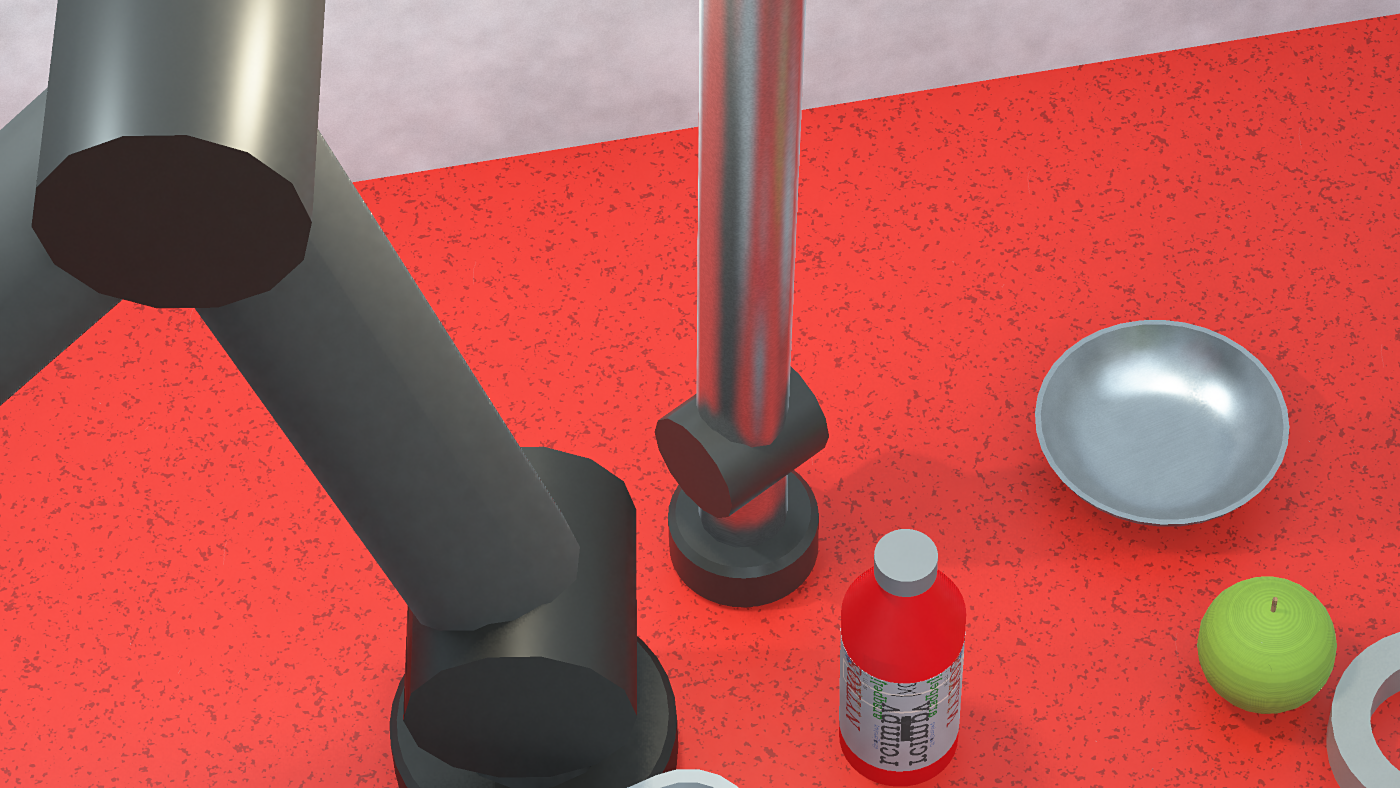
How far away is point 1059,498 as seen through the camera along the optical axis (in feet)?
6.634

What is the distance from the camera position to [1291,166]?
2154mm

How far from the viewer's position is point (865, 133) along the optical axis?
7.133 ft

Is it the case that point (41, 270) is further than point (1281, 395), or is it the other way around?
point (1281, 395)

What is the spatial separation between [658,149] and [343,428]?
56.7 cm

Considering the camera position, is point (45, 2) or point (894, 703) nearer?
point (894, 703)

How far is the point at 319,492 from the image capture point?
2.034 meters

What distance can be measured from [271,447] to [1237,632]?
52.5cm

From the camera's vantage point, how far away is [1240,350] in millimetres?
2037

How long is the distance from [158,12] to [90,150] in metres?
0.067

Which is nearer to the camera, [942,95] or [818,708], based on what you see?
[818,708]

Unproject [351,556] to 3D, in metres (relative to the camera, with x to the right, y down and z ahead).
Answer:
(-0.182, 0.085, 2.009)

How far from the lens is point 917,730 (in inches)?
73.95

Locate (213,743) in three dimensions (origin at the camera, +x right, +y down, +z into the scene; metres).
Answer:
(-0.246, 0.177, 1.943)

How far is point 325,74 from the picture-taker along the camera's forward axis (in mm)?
2085

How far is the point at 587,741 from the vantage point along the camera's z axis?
181.4cm

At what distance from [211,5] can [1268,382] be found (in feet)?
2.408

